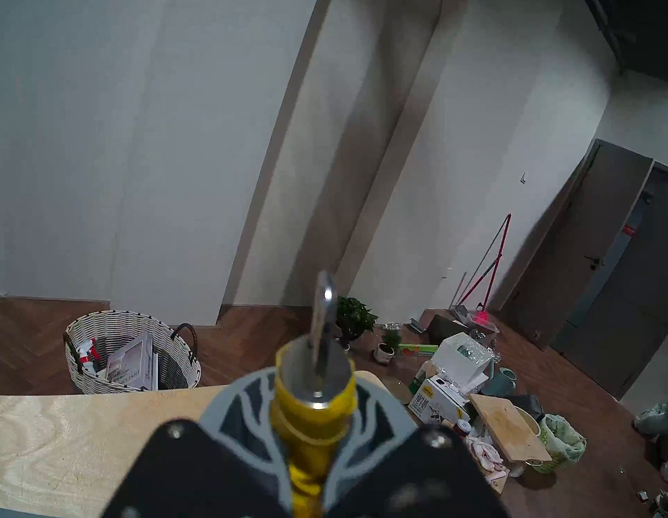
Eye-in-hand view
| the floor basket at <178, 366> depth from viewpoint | 39.3 in. |
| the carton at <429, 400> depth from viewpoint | 62.1 in. |
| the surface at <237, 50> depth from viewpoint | 45.7 in. |
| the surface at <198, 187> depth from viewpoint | 51.8 in. |
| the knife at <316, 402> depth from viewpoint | 3.2 in. |
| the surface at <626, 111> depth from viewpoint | 118.0 in. |
